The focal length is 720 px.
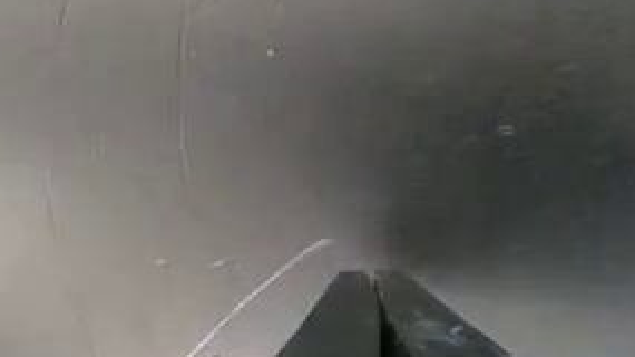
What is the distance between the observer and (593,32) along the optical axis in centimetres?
9.9

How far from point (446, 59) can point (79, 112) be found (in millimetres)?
67

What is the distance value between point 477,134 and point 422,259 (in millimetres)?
23

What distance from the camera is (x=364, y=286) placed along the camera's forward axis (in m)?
0.10

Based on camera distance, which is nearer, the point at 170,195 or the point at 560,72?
the point at 560,72

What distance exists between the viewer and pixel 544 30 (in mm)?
101

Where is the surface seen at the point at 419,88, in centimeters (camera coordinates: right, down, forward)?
(1.5, -1.3, 10.9)

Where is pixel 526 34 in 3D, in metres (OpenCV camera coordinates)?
(0.029, -0.020, 0.101)

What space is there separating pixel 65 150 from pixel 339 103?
0.182 ft

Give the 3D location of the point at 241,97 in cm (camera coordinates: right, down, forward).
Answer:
(-1.3, -1.3, 11.9)

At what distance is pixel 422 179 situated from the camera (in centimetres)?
11.3

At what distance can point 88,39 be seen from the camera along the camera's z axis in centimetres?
12.5

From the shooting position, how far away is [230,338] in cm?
13.5

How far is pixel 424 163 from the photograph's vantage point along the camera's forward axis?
112mm

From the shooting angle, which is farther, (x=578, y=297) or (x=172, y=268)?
(x=172, y=268)

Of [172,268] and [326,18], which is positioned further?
[172,268]

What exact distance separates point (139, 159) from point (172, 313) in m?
0.03

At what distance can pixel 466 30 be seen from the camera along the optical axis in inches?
4.09

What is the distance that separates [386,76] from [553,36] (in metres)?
0.02

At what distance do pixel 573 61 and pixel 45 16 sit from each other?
89 millimetres

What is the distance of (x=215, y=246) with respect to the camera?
0.425 ft
